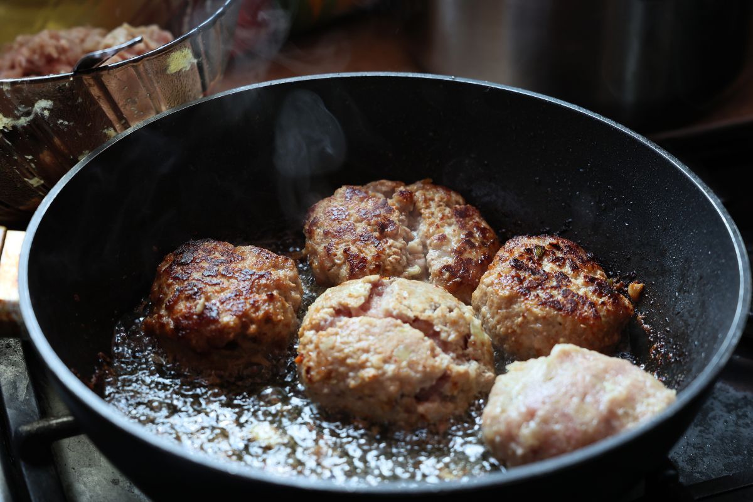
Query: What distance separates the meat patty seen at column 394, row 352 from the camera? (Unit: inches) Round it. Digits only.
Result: 15
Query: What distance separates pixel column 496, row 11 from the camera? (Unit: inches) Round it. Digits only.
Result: 21
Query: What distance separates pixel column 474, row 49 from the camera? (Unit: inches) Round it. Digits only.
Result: 22
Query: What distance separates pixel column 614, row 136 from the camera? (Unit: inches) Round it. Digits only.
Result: 17
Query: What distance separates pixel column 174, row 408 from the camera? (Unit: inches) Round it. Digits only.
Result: 16
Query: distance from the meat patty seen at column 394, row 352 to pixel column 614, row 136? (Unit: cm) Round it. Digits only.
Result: 14
